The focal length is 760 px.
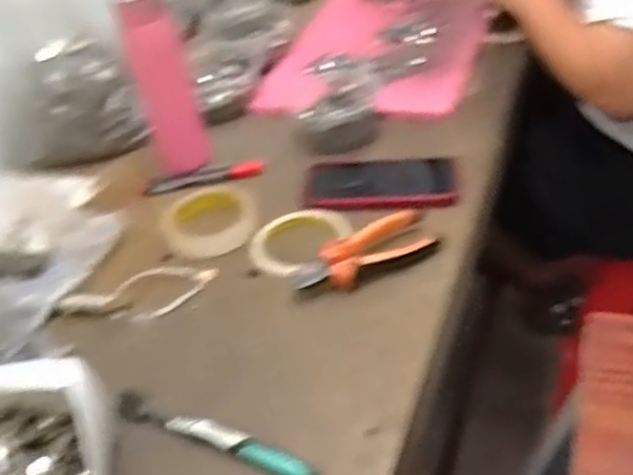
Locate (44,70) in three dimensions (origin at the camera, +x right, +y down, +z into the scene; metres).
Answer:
(-0.321, -0.197, 0.887)

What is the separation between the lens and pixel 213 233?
0.784m

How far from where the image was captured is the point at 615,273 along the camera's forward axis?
3.843 ft

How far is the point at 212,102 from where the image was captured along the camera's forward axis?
3.161 feet

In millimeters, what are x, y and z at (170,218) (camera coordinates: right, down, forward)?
(-154, -20, 794)

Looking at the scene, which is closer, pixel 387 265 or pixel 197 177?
pixel 387 265

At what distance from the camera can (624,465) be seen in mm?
564

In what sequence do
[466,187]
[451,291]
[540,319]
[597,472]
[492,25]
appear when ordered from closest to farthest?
[597,472], [451,291], [466,187], [492,25], [540,319]

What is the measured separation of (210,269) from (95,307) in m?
0.116

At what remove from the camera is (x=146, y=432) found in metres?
0.590

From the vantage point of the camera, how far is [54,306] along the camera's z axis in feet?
2.361

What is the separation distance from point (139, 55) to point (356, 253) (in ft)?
1.103

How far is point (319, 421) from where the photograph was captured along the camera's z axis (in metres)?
0.586

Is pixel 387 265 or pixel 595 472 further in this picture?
pixel 387 265

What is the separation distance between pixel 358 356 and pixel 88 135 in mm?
491

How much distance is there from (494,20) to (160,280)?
2.010ft

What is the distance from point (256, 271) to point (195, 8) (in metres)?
0.593

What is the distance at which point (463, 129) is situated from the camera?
0.860 metres

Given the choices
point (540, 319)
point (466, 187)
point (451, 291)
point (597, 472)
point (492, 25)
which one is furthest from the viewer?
point (540, 319)

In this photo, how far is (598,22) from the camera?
84.1 cm

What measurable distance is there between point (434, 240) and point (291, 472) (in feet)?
0.916

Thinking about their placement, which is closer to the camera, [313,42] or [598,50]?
[598,50]

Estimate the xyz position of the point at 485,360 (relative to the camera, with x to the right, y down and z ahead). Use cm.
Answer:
(31.5, 23.0, 142.5)
